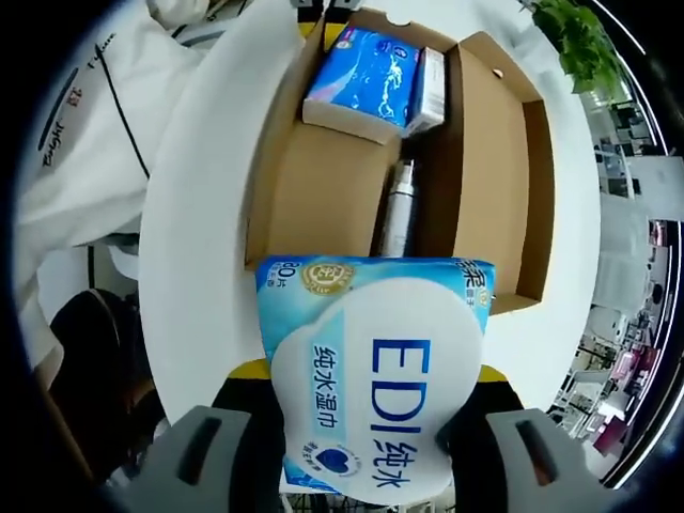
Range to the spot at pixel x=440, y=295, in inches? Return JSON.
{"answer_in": 2.6}
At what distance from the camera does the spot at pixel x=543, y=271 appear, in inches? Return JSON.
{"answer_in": 8.8}
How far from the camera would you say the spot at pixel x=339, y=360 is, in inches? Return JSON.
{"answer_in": 2.6}
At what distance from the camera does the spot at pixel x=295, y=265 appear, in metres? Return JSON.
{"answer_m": 0.081}
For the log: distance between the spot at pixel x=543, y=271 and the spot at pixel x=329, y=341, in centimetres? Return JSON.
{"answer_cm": 29.6}
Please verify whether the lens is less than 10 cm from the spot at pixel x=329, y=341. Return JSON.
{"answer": true}
